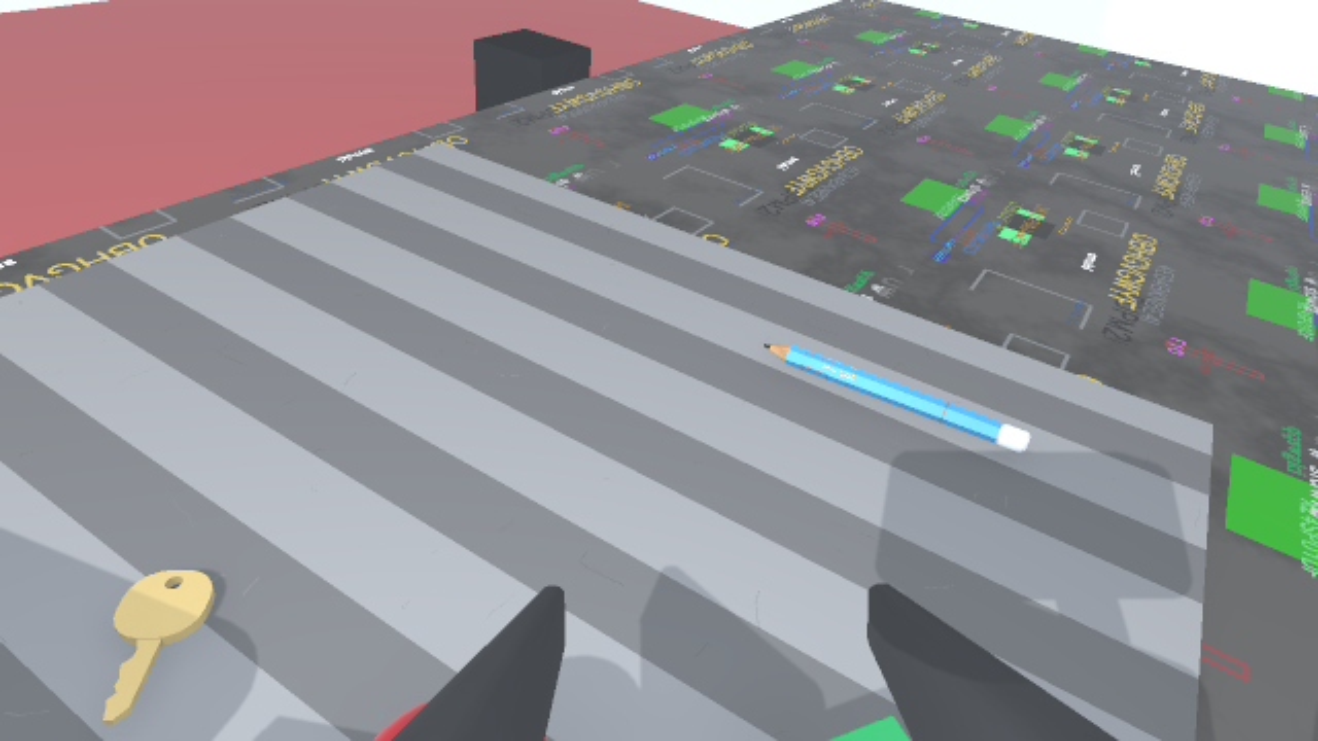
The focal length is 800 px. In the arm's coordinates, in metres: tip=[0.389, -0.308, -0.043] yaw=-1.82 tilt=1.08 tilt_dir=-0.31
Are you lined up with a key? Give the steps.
Key: pixel (155, 626)
Going straight down, the gripper lands at: (691, 728)
Gap right in the image ≈ -0.128 m
Gap up in the image ≈ 0.017 m
Image right, in the arm's axes = (cos(yaw), sin(yaw)) = (cos(-1.82), sin(-1.82)) = (-0.247, -0.969)
Image up, in the arm's axes = (-sin(yaw), cos(yaw)) = (0.969, -0.247)
Move = gap right × image right + gap up × image up = -0.128 × (-0.247, -0.969) + 0.017 × (0.969, -0.247) = (0.048, 0.120) m
New position = tip + move = (0.389, -0.308) + (0.048, 0.120) = (0.437, -0.188) m
Length of the move = √(0.048² + 0.120²) = 0.129 m
Lined up (within 0.02 m)? 0.129 ≥ 0.02, so no
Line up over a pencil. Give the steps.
Pencil: pixel (905, 398)
Going straight down, the gripper lands at: (691, 728)
Gap right in the image ≈ 0.082 m
Gap up in the image ≈ 0.126 m
Image right, in the arm's axes = (cos(yaw), sin(yaw)) = (cos(-1.82), sin(-1.82)) = (-0.247, -0.969)
Image up, in the arm's axes = (-sin(yaw), cos(yaw)) = (0.969, -0.247)
Move = gap right × image right + gap up × image up = 0.082 × (-0.247, -0.969) + 0.126 × (0.969, -0.247) = (0.102, -0.111) m
New position = tip + move = (0.389, -0.308) + (0.102, -0.111) = (0.491, -0.419) m
Length of the move = √(0.102² + (-0.111)²) = 0.151 m
Lined up before moving (within 0.02 m)? 0.151 ≥ 0.02, so no
